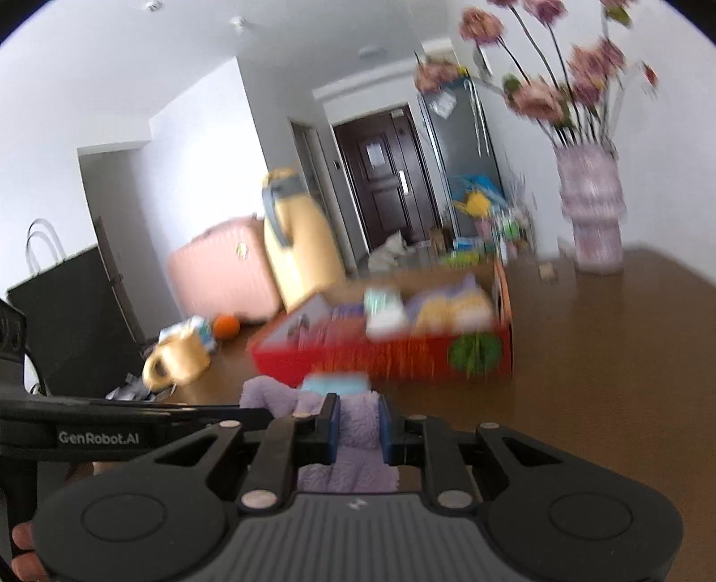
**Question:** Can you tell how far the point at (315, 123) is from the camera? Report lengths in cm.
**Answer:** Approx. 391.0 cm

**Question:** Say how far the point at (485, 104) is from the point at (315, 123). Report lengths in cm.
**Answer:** Approx. 249.5 cm

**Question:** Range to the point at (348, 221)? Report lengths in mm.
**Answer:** Approx. 4576 mm

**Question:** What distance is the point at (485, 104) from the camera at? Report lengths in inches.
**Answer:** Approx. 88.0 in

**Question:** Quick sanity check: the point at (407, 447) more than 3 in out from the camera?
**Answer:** Yes

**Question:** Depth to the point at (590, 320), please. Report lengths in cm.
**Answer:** Approx. 37.2 cm

